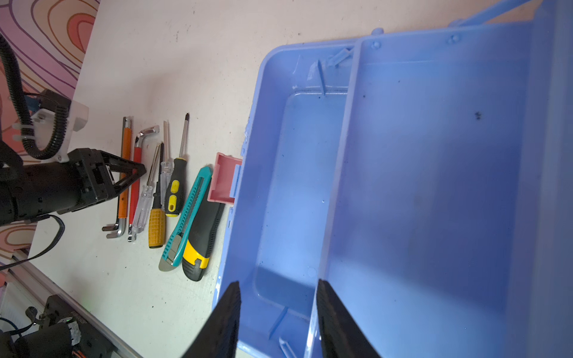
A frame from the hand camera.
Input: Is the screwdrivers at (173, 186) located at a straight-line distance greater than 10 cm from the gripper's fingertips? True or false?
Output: true
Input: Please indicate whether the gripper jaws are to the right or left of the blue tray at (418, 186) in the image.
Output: left
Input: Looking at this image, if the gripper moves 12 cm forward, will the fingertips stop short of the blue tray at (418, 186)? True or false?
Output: false
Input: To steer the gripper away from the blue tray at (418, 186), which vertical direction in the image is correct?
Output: down
